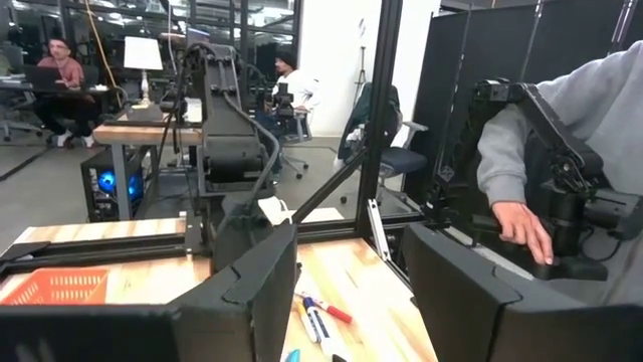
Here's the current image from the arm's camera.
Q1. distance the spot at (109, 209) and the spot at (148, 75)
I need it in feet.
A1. 3.7 feet.

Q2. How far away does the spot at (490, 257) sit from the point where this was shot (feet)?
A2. 7.4 feet.

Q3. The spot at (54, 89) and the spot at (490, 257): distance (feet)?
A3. 14.1 feet.

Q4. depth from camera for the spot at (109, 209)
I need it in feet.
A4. 7.5 feet.

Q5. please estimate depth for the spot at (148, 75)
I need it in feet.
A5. 8.7 feet.

